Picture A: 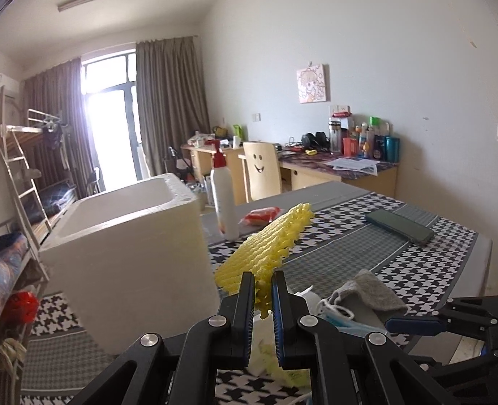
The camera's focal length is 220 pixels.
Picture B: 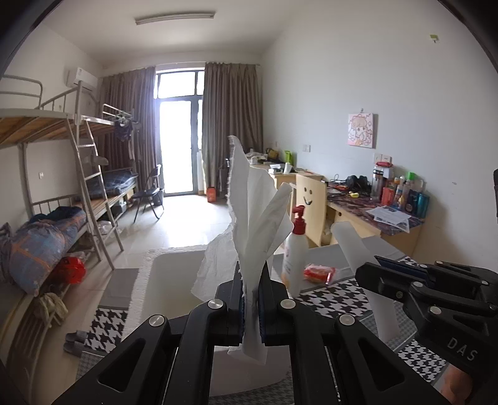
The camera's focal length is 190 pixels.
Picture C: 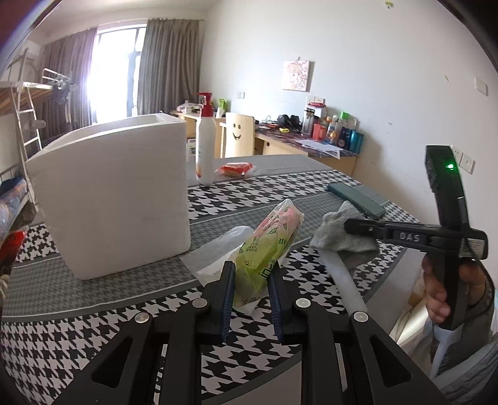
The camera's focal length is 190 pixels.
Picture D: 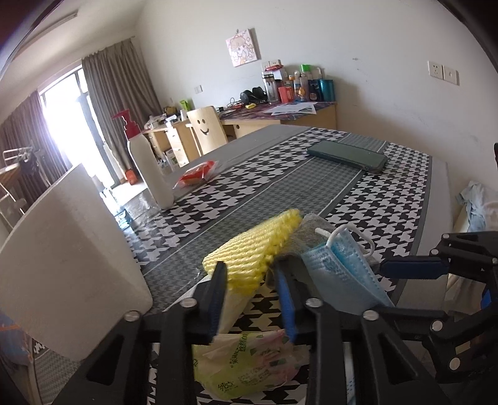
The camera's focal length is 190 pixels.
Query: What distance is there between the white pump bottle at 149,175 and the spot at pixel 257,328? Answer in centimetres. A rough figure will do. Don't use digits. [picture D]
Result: twenty-nine centimetres
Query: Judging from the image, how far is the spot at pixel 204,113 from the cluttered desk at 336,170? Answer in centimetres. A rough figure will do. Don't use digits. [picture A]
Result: three hundred twenty-nine centimetres
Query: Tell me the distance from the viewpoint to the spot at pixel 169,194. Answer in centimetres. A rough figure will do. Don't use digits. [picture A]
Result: thirty-two centimetres
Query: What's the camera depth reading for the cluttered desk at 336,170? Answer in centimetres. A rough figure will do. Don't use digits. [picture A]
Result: ninety-one centimetres
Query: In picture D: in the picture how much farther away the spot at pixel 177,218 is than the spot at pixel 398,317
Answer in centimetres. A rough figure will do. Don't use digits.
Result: twenty-three centimetres
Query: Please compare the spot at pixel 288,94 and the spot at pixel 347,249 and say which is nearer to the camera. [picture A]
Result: the spot at pixel 347,249
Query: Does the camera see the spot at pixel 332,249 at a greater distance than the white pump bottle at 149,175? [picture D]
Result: no
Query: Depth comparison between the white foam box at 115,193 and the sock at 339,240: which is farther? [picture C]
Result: the sock
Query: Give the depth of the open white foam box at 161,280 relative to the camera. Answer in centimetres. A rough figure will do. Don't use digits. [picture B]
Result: twenty-five centimetres
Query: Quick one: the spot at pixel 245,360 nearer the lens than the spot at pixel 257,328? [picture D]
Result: yes
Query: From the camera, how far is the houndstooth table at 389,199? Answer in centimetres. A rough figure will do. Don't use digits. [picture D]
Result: twenty-two centimetres
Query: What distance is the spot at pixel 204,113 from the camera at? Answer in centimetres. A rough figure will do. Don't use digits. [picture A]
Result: three hundred sixty-four centimetres
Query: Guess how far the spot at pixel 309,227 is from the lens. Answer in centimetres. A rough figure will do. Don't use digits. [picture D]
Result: seventeen centimetres
